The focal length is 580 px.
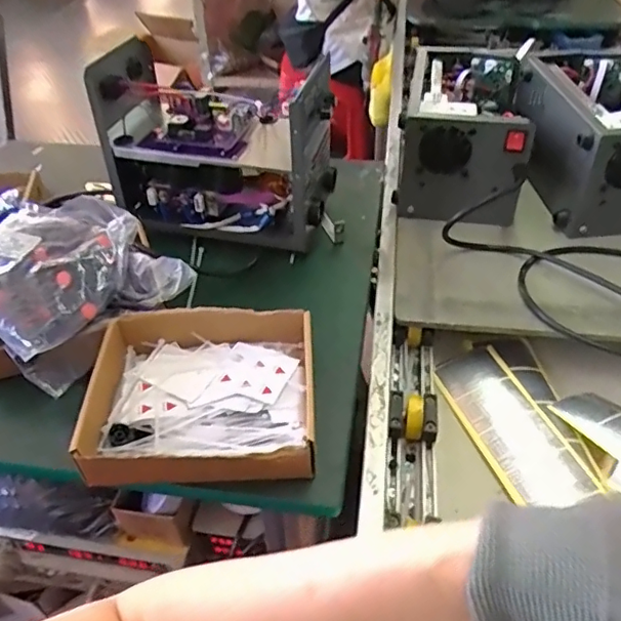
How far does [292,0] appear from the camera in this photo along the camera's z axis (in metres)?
2.043

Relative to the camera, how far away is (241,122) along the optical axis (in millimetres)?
791

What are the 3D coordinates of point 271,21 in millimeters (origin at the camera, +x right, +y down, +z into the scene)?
(-176, -1293, 2581)

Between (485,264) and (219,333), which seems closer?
(219,333)

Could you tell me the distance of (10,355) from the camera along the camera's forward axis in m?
0.599

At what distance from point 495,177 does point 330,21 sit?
1.321 meters

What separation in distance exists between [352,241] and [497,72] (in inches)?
16.31

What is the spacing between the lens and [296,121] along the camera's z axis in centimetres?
66.3

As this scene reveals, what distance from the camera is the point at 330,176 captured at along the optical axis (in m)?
0.850

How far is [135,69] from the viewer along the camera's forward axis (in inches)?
32.72

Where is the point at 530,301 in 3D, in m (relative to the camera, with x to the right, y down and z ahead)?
(0.275, -0.011, 0.723)

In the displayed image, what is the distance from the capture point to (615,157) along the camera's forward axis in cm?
75.1

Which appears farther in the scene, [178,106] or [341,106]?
[341,106]

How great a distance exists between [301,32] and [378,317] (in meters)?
1.596

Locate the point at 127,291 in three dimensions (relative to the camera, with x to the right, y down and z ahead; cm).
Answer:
(-21.3, -2.2, 67.2)

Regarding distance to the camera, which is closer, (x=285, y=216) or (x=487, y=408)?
(x=487, y=408)

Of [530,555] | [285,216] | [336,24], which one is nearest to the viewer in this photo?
[530,555]

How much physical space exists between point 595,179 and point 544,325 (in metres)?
0.223

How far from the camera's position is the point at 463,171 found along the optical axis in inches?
32.33

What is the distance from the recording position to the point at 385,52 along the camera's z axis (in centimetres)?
164.7

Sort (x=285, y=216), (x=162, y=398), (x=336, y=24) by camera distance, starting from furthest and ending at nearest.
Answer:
(x=336, y=24) > (x=285, y=216) > (x=162, y=398)

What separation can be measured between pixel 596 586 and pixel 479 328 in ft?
1.755

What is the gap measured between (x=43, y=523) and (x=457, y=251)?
656 millimetres
